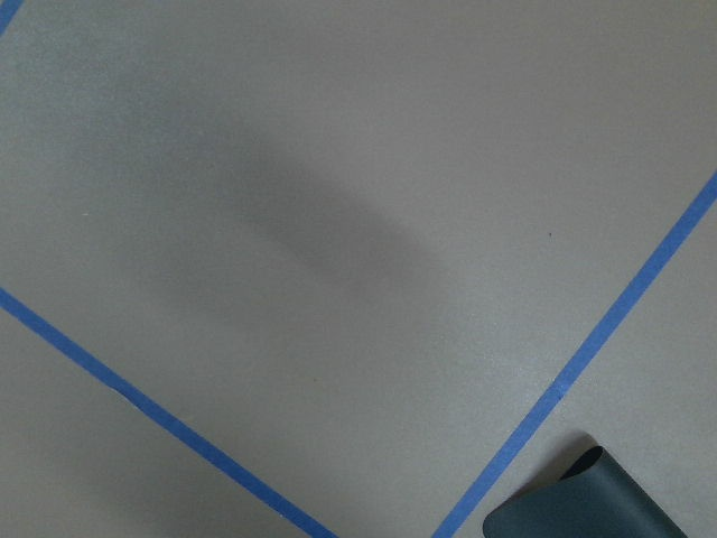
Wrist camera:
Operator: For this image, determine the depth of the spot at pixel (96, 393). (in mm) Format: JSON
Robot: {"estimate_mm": 322}
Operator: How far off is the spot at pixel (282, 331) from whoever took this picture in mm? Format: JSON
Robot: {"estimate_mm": 316}
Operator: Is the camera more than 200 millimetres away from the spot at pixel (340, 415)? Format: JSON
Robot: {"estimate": true}
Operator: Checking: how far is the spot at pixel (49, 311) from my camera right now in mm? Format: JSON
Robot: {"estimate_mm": 320}
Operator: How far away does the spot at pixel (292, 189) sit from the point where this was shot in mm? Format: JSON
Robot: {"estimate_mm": 312}
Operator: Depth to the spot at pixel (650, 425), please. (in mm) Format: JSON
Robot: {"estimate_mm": 313}
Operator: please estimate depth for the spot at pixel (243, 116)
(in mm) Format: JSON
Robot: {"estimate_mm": 310}
